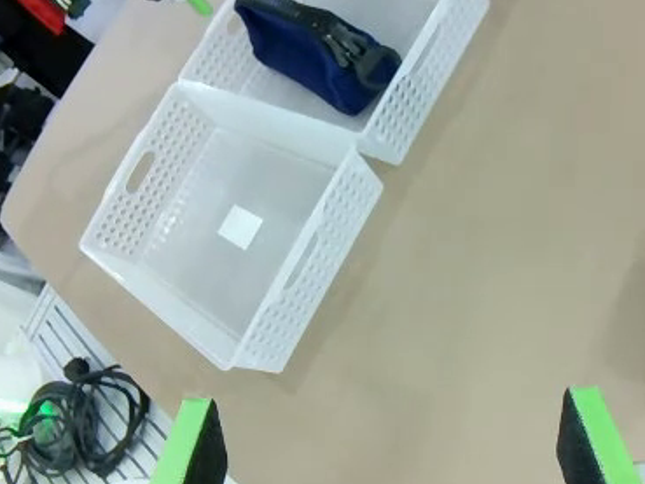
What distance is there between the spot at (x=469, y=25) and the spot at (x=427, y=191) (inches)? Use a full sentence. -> The straight-line distance between the spot at (x=469, y=25) and the spot at (x=427, y=191) is 7 in.
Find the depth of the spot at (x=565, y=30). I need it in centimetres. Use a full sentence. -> The camera sees the spot at (x=565, y=30) at a depth of 52 cm.
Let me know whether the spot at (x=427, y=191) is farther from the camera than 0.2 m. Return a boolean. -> true
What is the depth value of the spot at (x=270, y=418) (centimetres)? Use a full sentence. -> From where the picture was taken, the spot at (x=270, y=418) is about 54 cm away.
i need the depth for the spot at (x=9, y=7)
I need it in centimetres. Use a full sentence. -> The depth of the spot at (x=9, y=7) is 156 cm.
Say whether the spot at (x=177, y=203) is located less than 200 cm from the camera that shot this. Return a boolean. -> true
